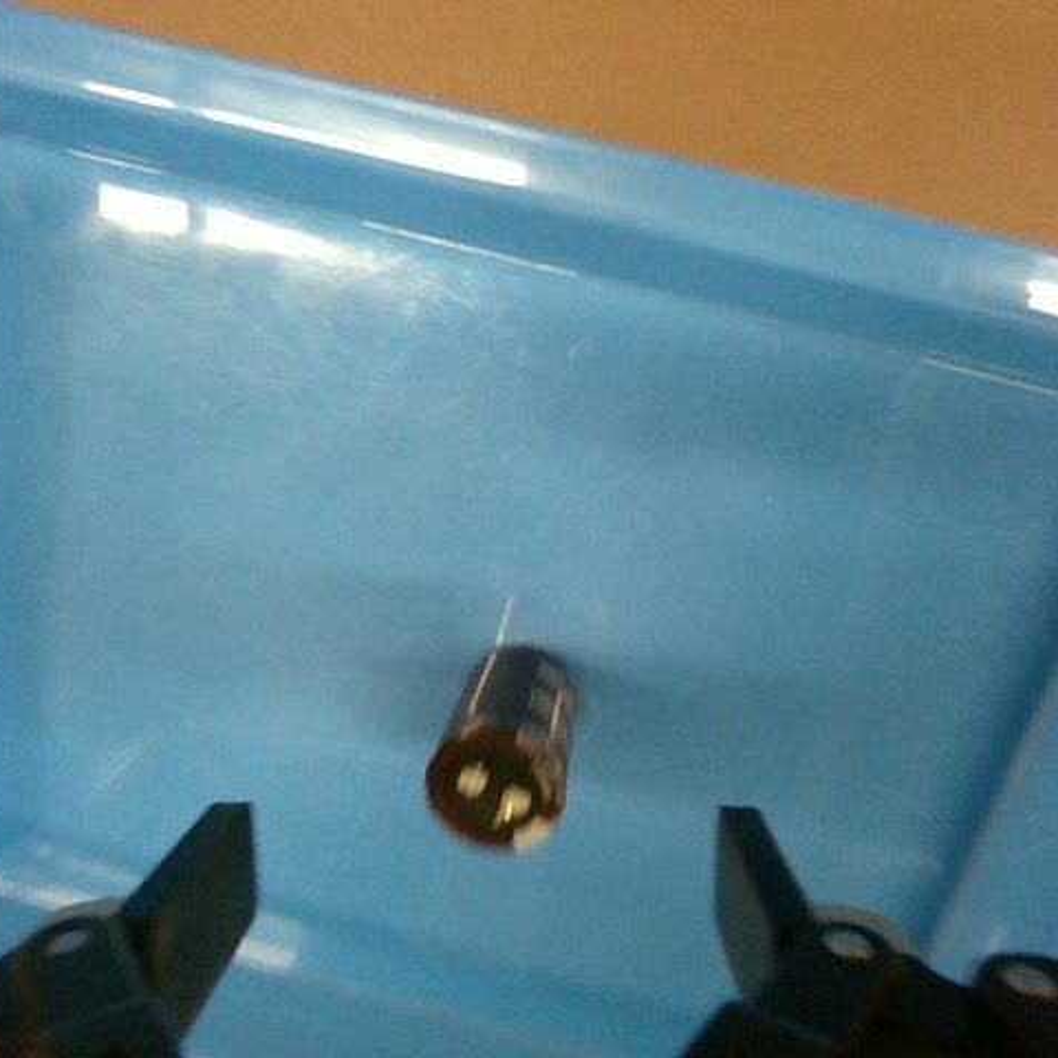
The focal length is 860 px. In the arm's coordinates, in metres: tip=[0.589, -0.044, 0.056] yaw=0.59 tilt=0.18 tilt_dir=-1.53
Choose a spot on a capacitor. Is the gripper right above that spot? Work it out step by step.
Capacitor: at (505, 746)
Where the gripper would land: (495, 818)
Offset right in the image ~ 0.003 m
Offset up in the image ~ 0.016 m
Image right, in the arm's axes = (cos(yaw), sin(yaw)) = (cos(0.59), sin(0.59)) = (0.831, 0.556)
Image up, in the arm's axes = (-sin(yaw), cos(yaw)) = (-0.556, 0.831)
Move = offset right * image right + offset up * image up = 0.003 * (0.831, 0.556) + 0.016 * (-0.556, 0.831) = (-0.006, 0.015) m
Goal = tip + move = (0.589, -0.044) + (-0.006, 0.015) = (0.583, -0.029) m
Distance to move = sqrt((-0.006)**2 + 0.015**2) = 0.016 m
Lined up (within 0.02 m)? 0.016 < 0.02, so yes
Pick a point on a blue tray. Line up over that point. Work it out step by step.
Blue tray: at (887, 463)
Where the gripper would land: (495, 818)
Offset right in the image ~ 0.088 m
Offset up in the image ~ 0.068 m
Image right, in the arm's axes = (cos(yaw), sin(yaw)) = (cos(0.59), sin(0.59)) = (0.831, 0.556)
Image up, in the arm's axes = (-sin(yaw), cos(yaw)) = (-0.556, 0.831)
Move = offset right * image right + offset up * image up = 0.088 * (0.831, 0.556) + 0.068 * (-0.556, 0.831) = (0.035, 0.105) m
Goal = tip + move = (0.589, -0.044) + (0.035, 0.105) = (0.624, 0.061) m
Distance to move = sqrt(0.035**2 + 0.105**2) = 0.111 m
Already lined up (within 0.02 m)? 0.111 >= 0.02, so no
